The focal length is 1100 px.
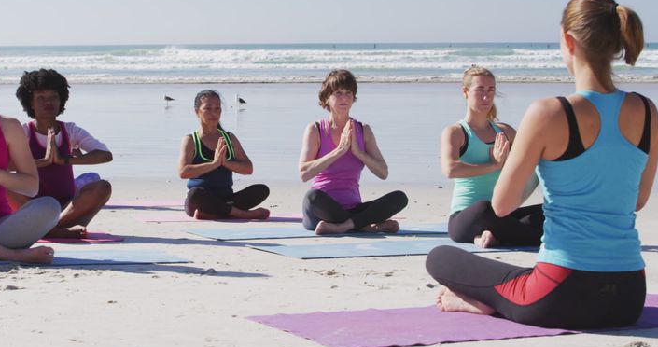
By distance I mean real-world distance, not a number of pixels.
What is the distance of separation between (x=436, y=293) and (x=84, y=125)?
11.8 metres

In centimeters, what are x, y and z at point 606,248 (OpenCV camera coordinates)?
(103, 28, 414)

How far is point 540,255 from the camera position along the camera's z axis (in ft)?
14.0

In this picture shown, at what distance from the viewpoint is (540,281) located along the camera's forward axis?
14.0 ft

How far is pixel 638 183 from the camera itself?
4217 millimetres

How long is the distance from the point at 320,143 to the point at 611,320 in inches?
148

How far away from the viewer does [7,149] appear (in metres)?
5.92

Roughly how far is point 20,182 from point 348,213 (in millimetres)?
2630

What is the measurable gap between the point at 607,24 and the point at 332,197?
155 inches

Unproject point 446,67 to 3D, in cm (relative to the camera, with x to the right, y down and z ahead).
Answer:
(458, -414, 4324)

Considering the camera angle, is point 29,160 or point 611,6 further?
point 29,160

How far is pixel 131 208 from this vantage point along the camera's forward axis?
9.04 m

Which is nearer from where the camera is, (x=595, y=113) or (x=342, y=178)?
(x=595, y=113)

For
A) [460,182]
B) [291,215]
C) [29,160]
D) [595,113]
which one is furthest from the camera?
[291,215]

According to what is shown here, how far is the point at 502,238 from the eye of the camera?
699 centimetres

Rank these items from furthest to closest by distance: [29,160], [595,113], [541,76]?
[541,76] → [29,160] → [595,113]

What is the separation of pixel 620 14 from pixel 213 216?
4971 mm

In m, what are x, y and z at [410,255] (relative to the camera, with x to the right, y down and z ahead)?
(0.49, 0.49, 6.62)

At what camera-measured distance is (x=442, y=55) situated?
52.1 m

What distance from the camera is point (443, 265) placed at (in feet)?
15.2

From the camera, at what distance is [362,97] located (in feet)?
77.9

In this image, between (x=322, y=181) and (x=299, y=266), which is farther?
(x=322, y=181)

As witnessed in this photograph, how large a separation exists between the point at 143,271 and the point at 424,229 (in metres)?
2.59
